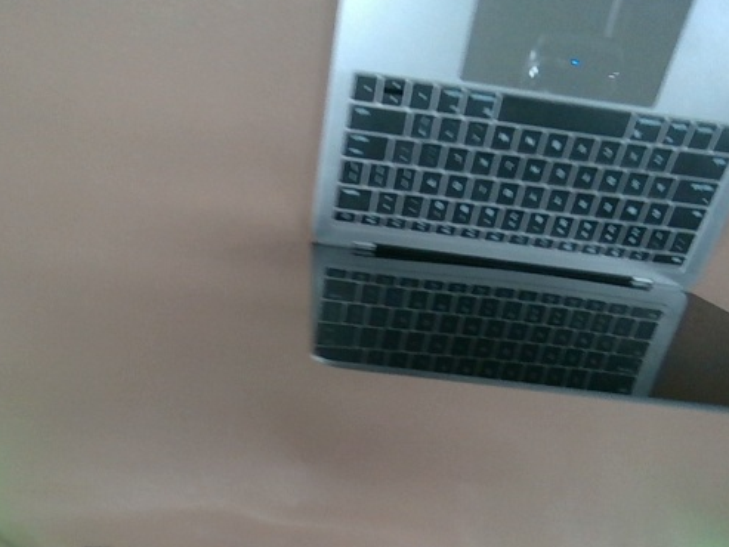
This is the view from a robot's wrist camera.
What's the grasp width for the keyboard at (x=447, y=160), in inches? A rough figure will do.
Something like 4 in.
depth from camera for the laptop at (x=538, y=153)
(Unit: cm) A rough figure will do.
It's roughly 40 cm from the lens.
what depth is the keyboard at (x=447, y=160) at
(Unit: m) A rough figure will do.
It's roughly 0.40 m from the lens.
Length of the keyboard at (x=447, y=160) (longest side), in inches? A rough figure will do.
Looks like 11 in.
